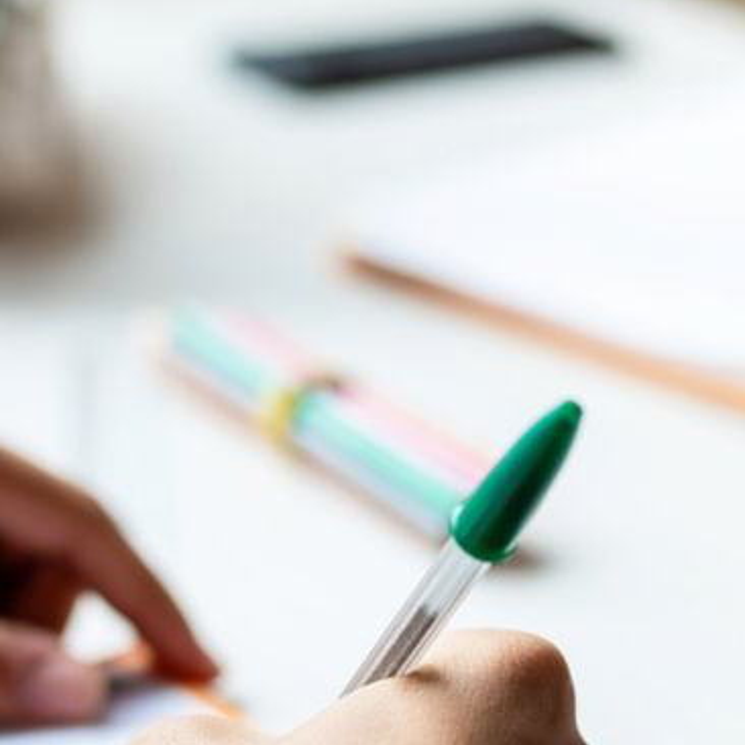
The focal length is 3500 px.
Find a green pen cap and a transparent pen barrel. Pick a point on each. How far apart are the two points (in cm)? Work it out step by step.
Green pen cap: pixel (516, 487), depth: about 76.8 cm
Transparent pen barrel: pixel (420, 617), depth: about 78.0 cm
Difference in the image plane: about 3.6 cm
Depth difference = 78.0 - 76.8 = 1.2 cm
Total distance = sqrt(difference in the image plane^2 + depth difference^2) = sqrt(3.6^2 + 1.2^2) = 3.8 cm
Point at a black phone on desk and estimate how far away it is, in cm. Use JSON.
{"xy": [420, 53], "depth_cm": 145.0}
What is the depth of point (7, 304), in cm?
115.8
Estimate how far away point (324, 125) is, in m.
1.361
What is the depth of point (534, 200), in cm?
120.2
